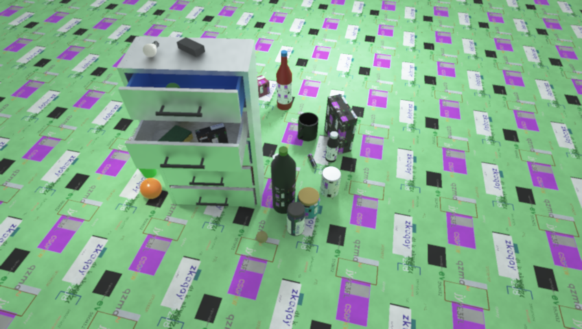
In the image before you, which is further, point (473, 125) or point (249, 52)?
point (473, 125)

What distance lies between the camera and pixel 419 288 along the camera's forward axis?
3.884 feet

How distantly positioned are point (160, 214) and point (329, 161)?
714 mm

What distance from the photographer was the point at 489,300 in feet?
3.807

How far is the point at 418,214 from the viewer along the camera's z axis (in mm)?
1375

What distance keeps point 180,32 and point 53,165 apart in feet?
3.792

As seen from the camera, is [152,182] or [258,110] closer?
[258,110]

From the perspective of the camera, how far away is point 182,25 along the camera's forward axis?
2324mm

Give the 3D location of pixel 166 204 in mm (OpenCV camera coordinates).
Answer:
(-484, 156, 1397)

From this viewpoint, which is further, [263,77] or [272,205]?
[263,77]

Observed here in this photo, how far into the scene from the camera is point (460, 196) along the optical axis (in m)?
1.435

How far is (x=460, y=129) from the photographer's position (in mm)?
1691

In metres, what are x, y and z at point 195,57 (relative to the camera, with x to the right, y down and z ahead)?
(-0.259, -0.291, 0.974)

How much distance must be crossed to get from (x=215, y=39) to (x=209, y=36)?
1.304 m

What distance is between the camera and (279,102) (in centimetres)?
174.5

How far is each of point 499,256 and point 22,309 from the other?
1.586 meters

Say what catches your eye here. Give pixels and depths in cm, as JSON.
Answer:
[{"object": "ball", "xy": [261, 236], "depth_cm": 126.1}, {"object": "box", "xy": [340, 122], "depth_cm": 145.8}, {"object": "block", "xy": [191, 46], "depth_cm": 96.9}, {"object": "jar", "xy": [309, 201], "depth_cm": 128.8}]

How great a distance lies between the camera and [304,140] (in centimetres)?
163.3
